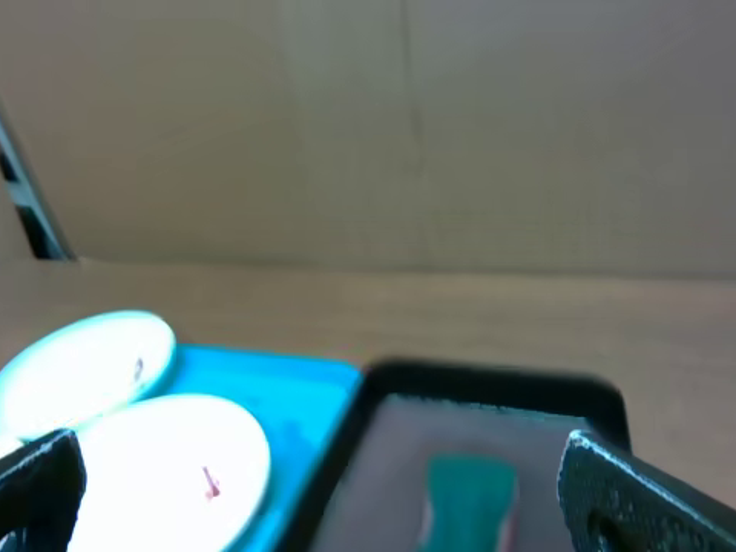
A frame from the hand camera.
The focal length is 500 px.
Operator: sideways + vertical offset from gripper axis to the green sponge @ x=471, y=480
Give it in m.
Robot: It's 0.092m to the right and 0.169m down in the gripper's frame.
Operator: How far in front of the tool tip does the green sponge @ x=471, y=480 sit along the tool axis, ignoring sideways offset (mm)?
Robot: That'd be 151mm.
